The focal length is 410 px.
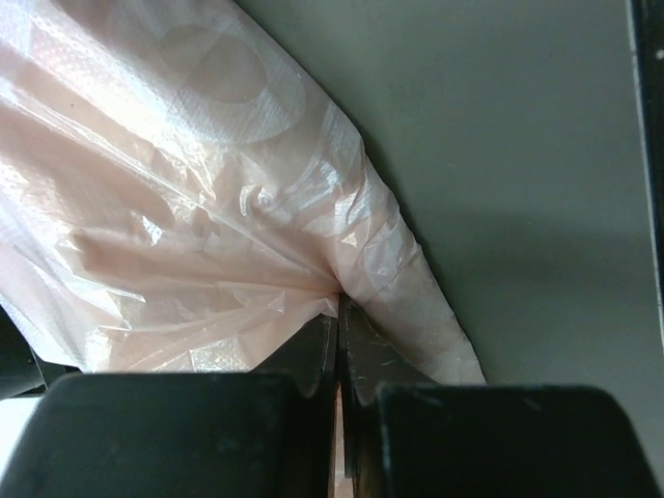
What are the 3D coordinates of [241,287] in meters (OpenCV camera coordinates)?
(-0.032, 0.013, 0.134)

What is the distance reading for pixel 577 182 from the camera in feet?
0.22

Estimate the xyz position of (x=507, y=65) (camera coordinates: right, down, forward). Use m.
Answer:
(0.028, -0.030, 0.066)

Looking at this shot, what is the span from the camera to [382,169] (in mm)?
107

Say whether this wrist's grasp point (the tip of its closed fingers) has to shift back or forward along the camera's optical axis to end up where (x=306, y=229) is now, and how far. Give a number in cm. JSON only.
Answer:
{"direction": "back", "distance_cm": 3.2}

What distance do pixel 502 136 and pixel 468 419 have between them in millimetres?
57

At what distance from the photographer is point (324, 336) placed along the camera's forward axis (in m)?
0.10

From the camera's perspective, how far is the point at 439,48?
73mm

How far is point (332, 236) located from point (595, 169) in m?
0.07

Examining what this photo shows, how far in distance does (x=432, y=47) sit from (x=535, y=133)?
0.03m

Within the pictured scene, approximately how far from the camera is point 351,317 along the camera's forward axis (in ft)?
0.38

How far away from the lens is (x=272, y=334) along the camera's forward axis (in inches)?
5.19

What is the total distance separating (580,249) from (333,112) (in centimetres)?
6.6

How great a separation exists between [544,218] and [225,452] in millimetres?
69

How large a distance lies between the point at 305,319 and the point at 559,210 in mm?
82

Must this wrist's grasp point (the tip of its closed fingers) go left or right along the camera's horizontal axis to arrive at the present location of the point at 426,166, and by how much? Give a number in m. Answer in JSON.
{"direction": "right", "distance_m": 0.020}

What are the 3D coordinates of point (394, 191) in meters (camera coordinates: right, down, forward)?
(0.015, -0.015, 0.108)

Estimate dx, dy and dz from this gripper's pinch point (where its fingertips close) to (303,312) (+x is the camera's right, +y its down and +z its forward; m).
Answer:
(-0.012, 0.001, -0.019)

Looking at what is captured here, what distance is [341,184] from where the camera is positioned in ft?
0.35

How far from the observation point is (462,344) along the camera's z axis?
119mm

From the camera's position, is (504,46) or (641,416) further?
(641,416)

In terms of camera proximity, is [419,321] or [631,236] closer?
[631,236]

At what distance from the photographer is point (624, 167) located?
0.199ft

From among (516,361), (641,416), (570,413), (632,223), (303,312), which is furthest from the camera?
(303,312)

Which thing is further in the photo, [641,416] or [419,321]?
[419,321]

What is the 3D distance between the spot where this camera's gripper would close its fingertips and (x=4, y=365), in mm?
177

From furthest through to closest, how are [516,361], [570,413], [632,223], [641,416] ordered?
1. [516,361]
2. [641,416]
3. [632,223]
4. [570,413]
